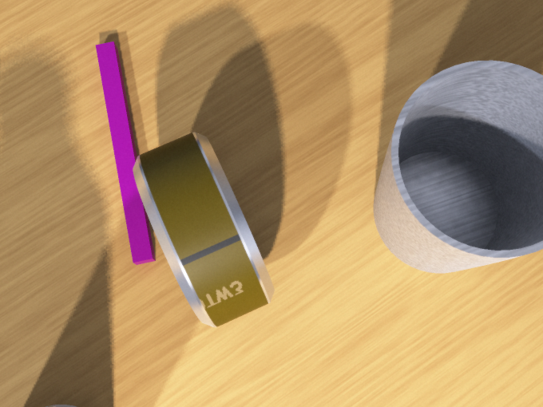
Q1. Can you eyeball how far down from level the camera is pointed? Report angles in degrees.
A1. 77

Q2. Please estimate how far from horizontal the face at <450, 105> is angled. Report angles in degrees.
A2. 87

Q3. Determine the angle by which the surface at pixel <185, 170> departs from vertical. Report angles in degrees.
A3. 65

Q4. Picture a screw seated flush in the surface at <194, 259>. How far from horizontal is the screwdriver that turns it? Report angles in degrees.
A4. 67

